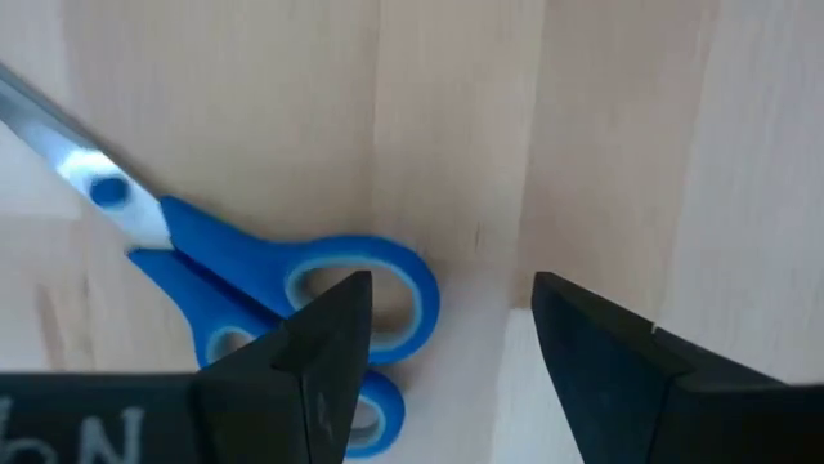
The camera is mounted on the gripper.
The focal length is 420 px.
Tell me if the scissors at x=277, y=303 is further right than the fingers.
Answer:
no
Looking down the gripper's axis, how far ahead of the tips is the scissors at x=277, y=303?
Answer:
Estimated 21 mm.
